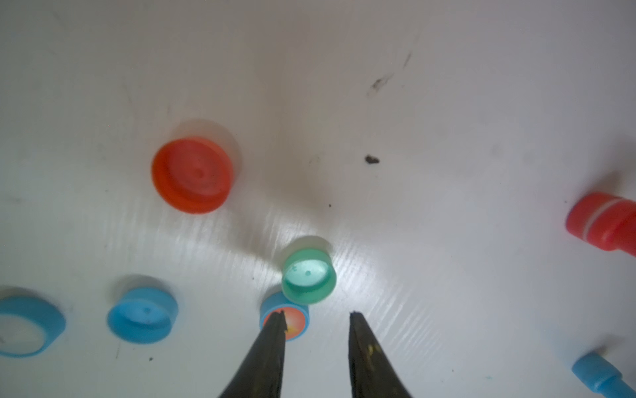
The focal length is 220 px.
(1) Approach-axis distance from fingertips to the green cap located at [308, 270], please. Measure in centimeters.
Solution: 2.0 centimeters.
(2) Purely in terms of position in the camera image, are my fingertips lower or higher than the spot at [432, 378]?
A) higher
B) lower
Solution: A
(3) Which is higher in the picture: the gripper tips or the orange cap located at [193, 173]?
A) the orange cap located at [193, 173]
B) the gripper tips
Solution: A
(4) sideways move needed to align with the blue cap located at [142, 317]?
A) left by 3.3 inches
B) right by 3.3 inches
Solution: A
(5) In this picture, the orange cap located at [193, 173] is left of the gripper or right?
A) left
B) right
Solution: A
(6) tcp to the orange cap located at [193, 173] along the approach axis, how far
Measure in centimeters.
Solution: 1.7 centimeters.
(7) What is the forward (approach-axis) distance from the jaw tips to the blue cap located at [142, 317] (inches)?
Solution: 0.3 inches.
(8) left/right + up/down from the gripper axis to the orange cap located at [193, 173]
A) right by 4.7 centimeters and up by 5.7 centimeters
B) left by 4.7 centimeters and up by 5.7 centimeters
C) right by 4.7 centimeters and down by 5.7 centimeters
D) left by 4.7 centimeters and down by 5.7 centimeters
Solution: B
